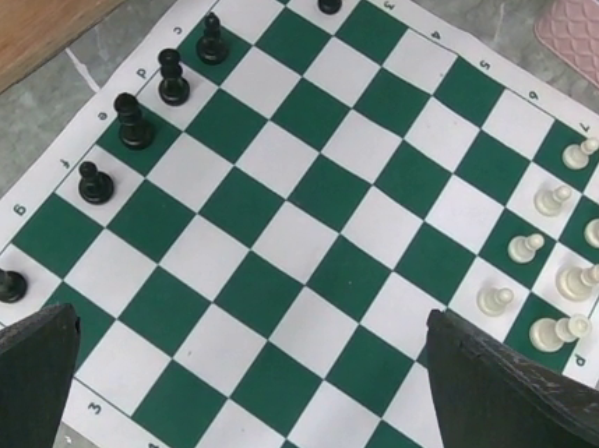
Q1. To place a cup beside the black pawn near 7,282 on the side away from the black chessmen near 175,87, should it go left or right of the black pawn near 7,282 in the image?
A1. left

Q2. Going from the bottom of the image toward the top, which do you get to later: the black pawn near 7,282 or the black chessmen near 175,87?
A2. the black chessmen

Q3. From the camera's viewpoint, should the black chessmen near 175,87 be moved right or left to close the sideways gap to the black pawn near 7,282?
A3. left

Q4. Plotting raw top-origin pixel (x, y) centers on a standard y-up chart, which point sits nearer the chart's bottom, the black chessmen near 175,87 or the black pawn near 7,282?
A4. the black chessmen

